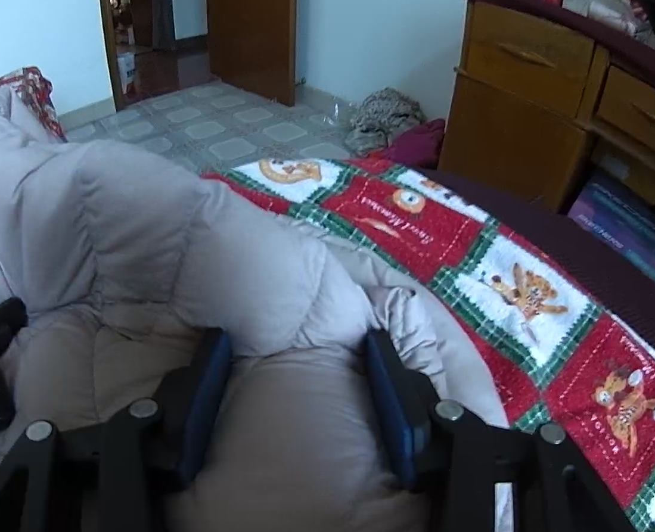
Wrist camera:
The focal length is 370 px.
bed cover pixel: 574,319
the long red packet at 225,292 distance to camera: no long red packet in this image
